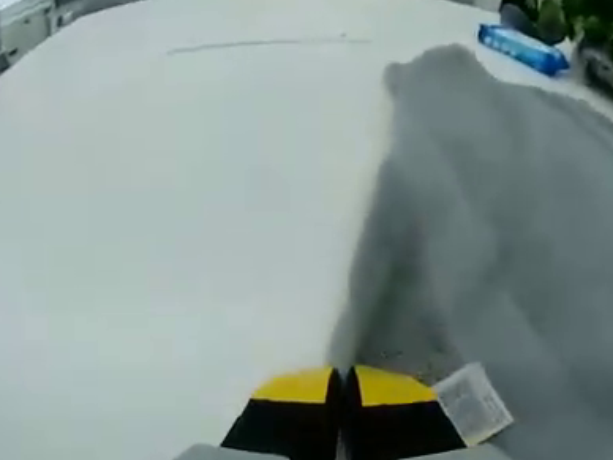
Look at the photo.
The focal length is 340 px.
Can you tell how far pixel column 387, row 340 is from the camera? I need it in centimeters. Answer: 12.8
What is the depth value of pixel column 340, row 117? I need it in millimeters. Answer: 244
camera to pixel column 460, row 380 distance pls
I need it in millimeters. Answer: 111
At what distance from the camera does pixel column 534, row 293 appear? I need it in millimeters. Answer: 136
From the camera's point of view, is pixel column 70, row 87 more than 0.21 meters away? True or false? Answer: True.
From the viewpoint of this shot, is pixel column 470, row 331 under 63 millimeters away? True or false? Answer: False.
